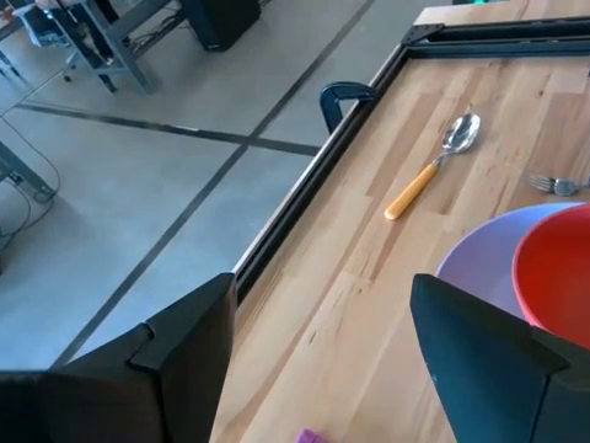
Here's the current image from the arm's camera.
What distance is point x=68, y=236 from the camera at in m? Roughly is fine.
2.4 m
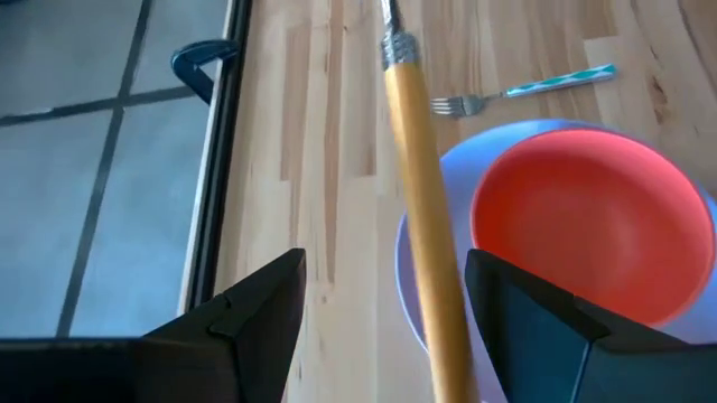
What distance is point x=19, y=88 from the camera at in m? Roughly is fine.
2.1 m
